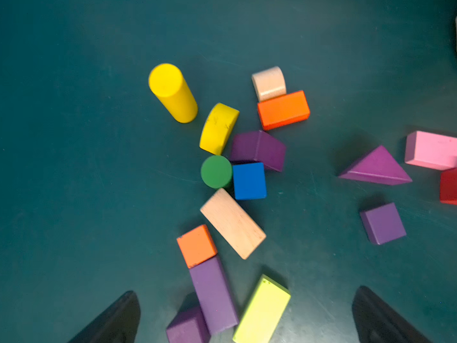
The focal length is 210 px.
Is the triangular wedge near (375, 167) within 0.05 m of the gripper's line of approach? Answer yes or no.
no
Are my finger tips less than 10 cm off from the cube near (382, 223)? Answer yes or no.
no
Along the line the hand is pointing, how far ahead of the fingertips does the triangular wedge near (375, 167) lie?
0.115 m
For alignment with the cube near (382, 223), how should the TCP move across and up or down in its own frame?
0.131 m right / 0.044 m down
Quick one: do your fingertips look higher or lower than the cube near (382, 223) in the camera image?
lower
